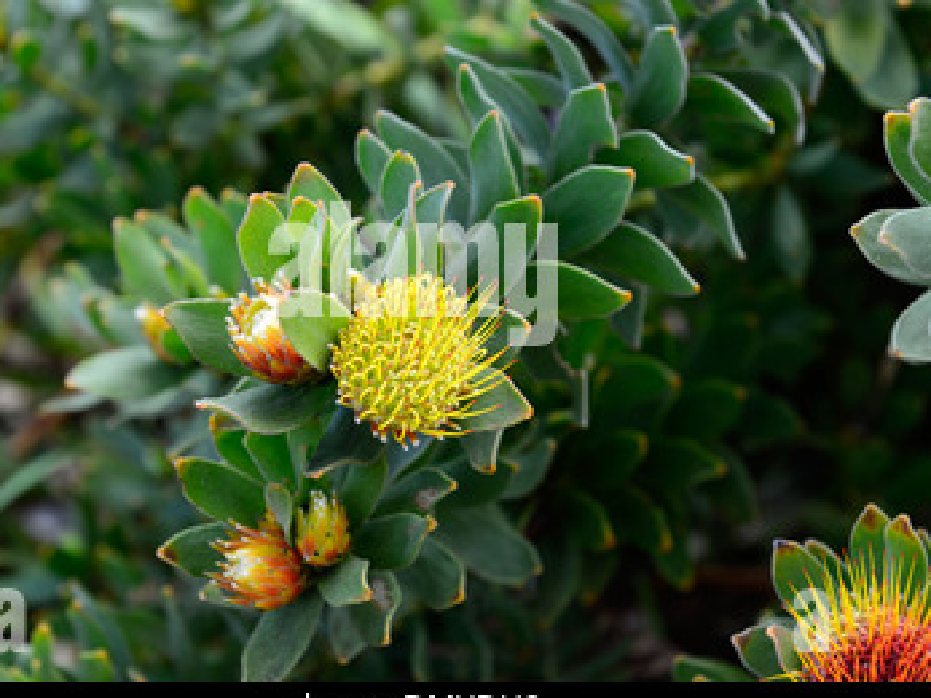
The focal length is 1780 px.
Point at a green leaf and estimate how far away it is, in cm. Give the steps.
Pixel: (272, 406)
Edges: (197, 406), (331, 401)
Apparent size = √((331 − 197)² + (406 − 401)²) = 134 px
Physical size ≈ 4.9 cm
Distance = focal length × physical size ÷ apparent size = 1780 × 4.9 ÷ 134 = 65.1 cm
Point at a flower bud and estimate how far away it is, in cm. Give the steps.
Pixel: (266, 336)
Edges: (256, 280), (285, 382)
Apparent size = √((285 − 256)² + (382 − 280)²) = 106 px
Physical size ≈ 3.8 cm
Distance = focal length × physical size ÷ apparent size = 1780 × 3.8 ÷ 106 = 63.8 cm
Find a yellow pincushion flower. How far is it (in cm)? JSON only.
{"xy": [881, 629], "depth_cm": 64.7}
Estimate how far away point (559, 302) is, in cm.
68.1
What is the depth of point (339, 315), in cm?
63.4
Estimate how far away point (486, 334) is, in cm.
65.1
